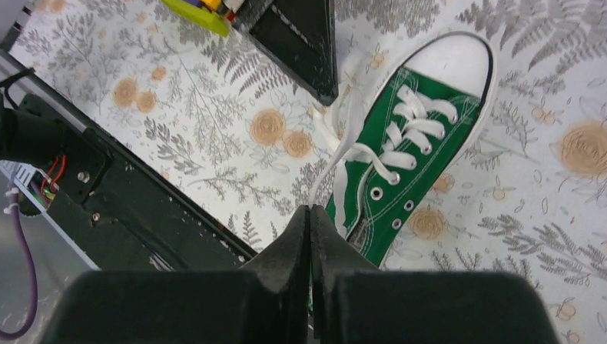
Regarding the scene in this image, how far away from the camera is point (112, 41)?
1.511 feet

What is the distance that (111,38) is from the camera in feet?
1.520

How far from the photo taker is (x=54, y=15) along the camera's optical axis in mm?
512

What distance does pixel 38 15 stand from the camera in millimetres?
524

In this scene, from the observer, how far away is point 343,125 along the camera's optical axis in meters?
0.332

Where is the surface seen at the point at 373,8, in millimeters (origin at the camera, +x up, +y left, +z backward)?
(170, -73, -341)

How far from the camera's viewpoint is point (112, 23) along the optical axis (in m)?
0.467

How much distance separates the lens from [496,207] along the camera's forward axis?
277mm

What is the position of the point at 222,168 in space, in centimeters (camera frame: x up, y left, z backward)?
(0.4, 9.0, -37.1)

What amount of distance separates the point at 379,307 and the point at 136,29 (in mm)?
520

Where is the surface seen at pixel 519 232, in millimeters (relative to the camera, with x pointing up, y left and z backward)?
(-50, -179, -269)

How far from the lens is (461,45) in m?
0.266

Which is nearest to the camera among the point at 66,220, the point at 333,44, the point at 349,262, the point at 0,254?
the point at 349,262

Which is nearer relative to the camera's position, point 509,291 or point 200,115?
point 509,291

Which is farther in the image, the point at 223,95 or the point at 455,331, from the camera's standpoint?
the point at 223,95

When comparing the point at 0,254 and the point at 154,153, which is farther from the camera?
the point at 0,254

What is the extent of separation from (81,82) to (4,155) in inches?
5.48

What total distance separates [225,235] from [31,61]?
43.5cm

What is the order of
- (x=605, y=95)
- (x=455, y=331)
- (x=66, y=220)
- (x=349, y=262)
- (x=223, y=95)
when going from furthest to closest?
(x=66, y=220) > (x=223, y=95) > (x=605, y=95) > (x=349, y=262) > (x=455, y=331)

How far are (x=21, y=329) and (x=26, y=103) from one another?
0.308m

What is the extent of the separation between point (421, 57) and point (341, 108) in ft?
0.296

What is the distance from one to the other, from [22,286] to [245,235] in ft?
1.072

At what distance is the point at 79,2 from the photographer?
0.498 metres
